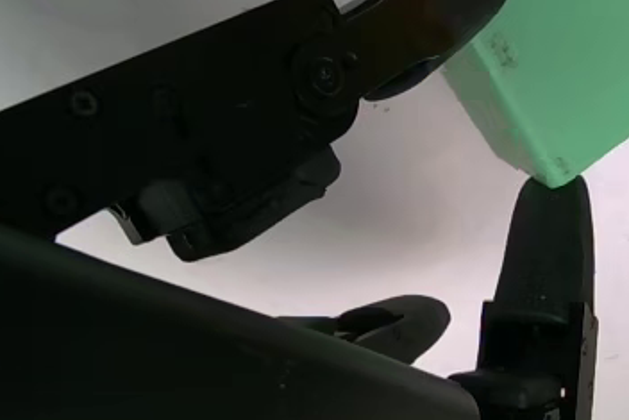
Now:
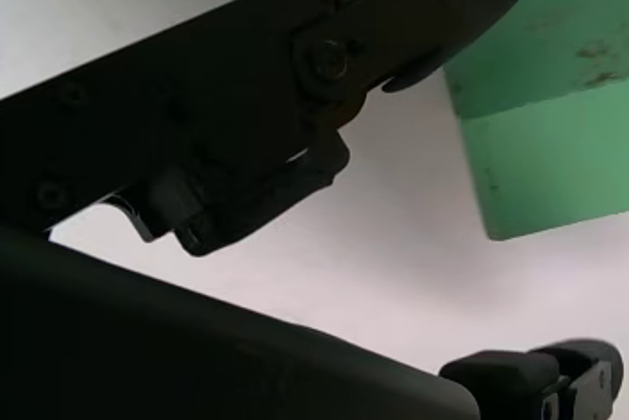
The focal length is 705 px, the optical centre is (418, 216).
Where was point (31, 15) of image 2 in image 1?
out of view
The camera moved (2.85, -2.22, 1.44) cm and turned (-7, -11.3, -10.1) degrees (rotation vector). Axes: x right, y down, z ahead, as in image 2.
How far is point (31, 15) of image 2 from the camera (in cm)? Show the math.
Match in image 1: out of view, so can't triangulate
Depth ~ 17.0 cm
